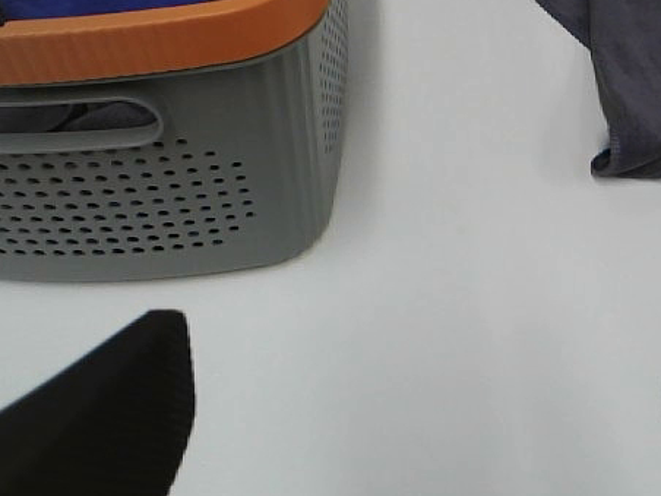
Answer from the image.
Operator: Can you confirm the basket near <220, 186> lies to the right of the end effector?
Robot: no
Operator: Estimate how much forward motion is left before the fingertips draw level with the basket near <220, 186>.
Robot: That'd be 0.23 meters.
